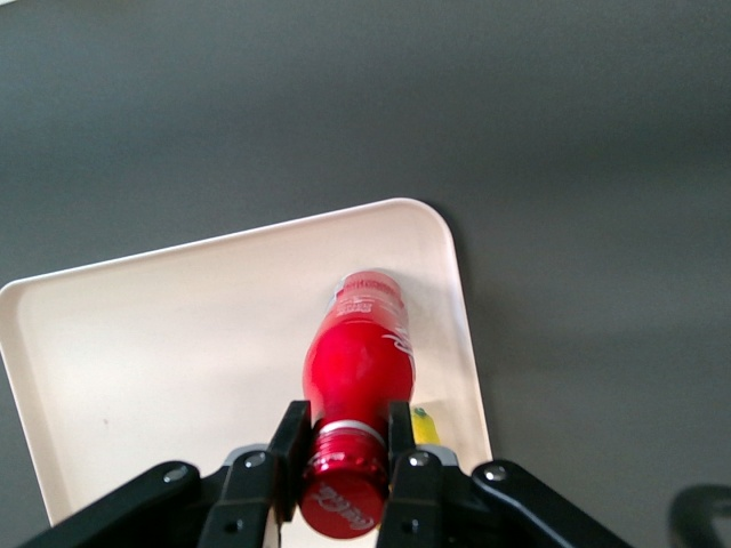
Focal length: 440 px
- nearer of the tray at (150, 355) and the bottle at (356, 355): the bottle
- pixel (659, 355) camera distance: 282 millimeters
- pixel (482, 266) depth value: 294 millimeters
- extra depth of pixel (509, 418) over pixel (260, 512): 213 millimeters
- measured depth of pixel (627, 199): 275 millimeters
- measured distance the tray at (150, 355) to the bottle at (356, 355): 248 millimeters
